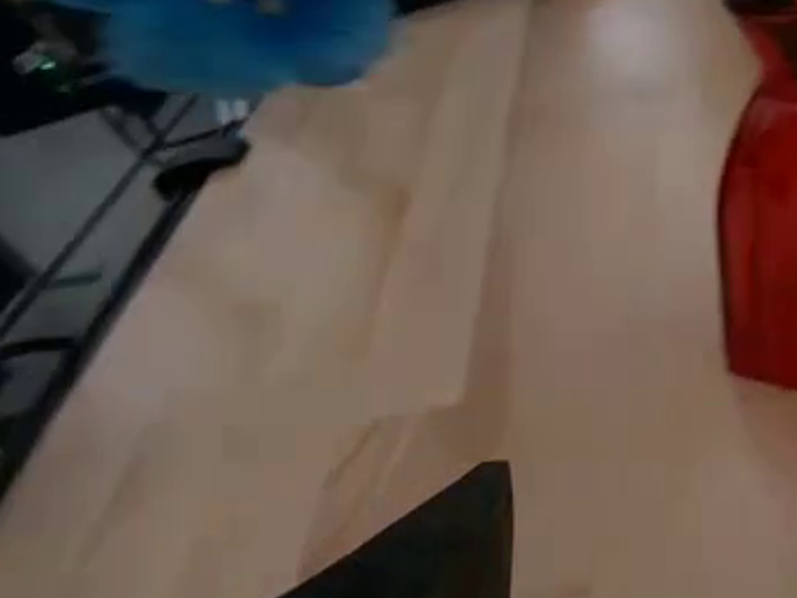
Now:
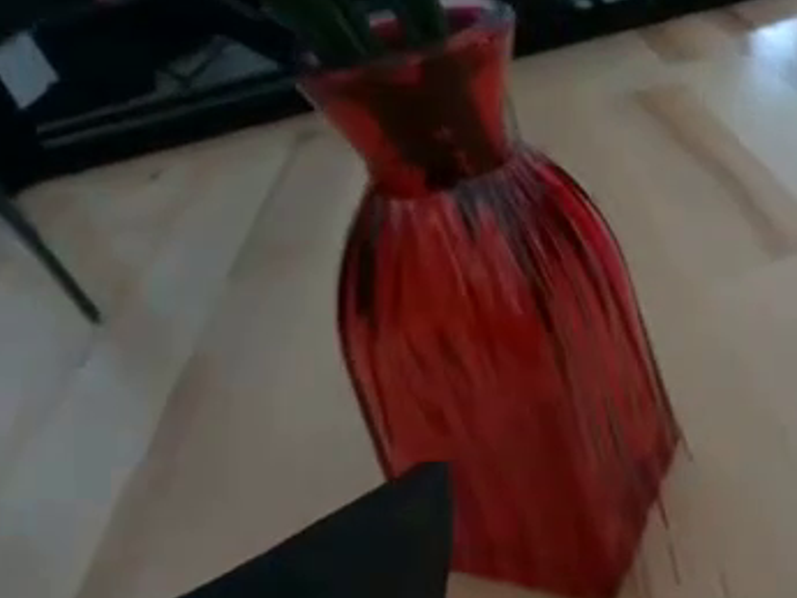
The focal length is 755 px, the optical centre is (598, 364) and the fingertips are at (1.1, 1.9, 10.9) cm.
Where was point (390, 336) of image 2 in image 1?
[756, 207]
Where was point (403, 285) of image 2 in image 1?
[774, 168]
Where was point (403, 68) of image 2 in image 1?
out of view
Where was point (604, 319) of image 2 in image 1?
out of view
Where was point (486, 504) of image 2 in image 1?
out of view
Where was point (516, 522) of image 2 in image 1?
out of view
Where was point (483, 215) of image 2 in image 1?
out of view
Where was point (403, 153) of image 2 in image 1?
[793, 72]
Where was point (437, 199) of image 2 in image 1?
out of view
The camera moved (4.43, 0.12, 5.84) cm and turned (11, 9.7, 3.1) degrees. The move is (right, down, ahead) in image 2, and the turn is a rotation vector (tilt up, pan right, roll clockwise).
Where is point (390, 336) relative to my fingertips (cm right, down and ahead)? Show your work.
In image 1: (756, 207)
Lens distortion: small
With the camera's turn undone = (756, 207) rotated by (-11, -9.7, -3.1) degrees = (619, 351)
Disparity in x = 619 - 390 = 229 px
Pixels from centre = 619 - 598 = 21 px
Depth = (focal length * move right - pixels from centre * move ahead) / disparity = (755 * 4.43 - 21 * 5.84) / 229 = (3344.65 - 122.64) / 229 = 3222.01 / 229 = 14.1 cm
Right of the camera = (x - centre x) * depth / focal length = (390 - 598) * 14.1 / 755 = -3.9 cm
Down from the camera = (y - centre y) * depth / focal length = (336 - 364) * 14.1 / 755 = -0.5 cm
Offset = (right, down, depth) - fingertips = (-3.9, -0.5, 14.1) - (1.1, 1.9, 10.9) = (-5.0, -2.4, 3.2) cm
Between the fingers? no
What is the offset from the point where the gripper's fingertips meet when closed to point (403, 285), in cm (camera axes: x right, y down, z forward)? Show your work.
In image 1: (774, 168)
Lens distortion: small
With the camera's turn undone = (774, 168) rotated by (-11, -9.7, -3.1) degrees = (633, 315)
Disparity in x = 633 - 403 = 230 px
Pixels from centre = 633 - 598 = 35 px
Depth = (focal length * move right - pixels from centre * move ahead) / disparity = (755 * 4.43 - 35 * 5.84) / 230 = (3344.65 - 204.4) / 230 = 3140.25 / 230 = 13.7 cm
Right of the camera = (x - centre x) * depth / focal length = (403 - 598) * 13.7 / 755 = -3.5 cm
Down from the camera = (y - centre y) * depth / focal length = (285 - 364) * 13.7 / 755 = -1.4 cm
Offset = (right, down, depth) - fingertips = (-3.5, -1.4, 13.7) - (1.1, 1.9, 10.9) = (-4.6, -3.3, 2.8) cm
Between the fingers? no
